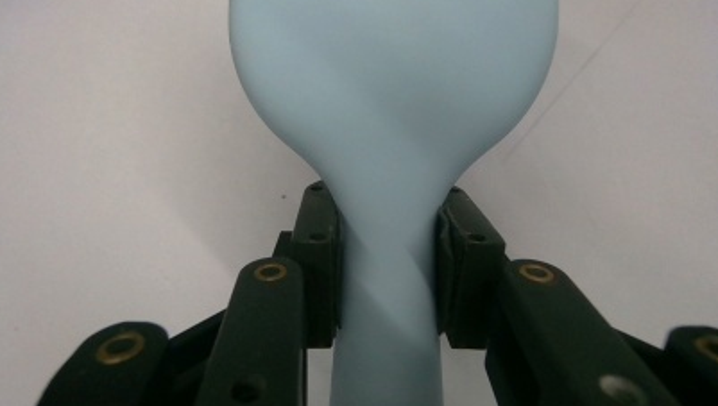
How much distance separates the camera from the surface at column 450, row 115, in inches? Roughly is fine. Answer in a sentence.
The surface at column 450, row 115 sits about 3in away.
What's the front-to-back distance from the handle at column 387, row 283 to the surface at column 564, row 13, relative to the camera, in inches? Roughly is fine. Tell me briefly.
by 4in
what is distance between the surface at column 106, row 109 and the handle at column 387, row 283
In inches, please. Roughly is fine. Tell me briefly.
Just about 7in.
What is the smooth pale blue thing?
A spoon- or spatula-like utensil
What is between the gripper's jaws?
The narrow part of a light blue object is between the black jaws.
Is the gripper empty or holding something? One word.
Holding
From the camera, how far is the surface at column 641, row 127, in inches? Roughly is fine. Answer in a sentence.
It's about 7in away.
